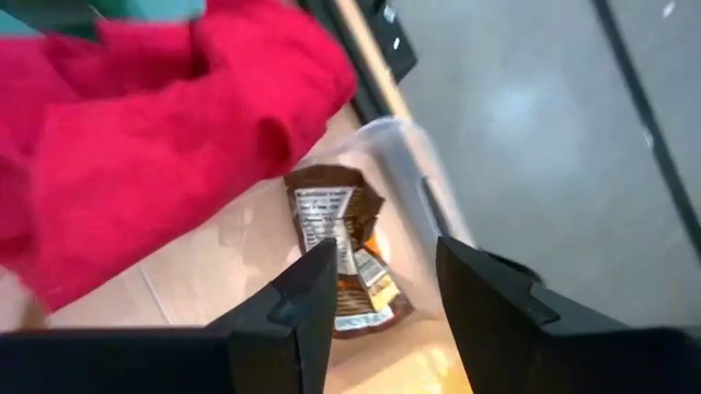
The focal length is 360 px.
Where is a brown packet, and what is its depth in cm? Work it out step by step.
Position in the image: (336, 203)
Opposite edges: (326, 165), (370, 331)
Apparent size = √((370 - 326)² + (331 - 165)²) = 172 px
Physical size ≈ 11.4 cm
Distance = focal length × physical size / apparent size = 360 × 11.4 / 172 = 23.9 cm
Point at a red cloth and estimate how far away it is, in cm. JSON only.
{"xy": [161, 115], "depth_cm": 15.6}
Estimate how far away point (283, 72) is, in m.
0.172
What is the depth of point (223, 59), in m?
0.166
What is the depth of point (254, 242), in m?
0.249
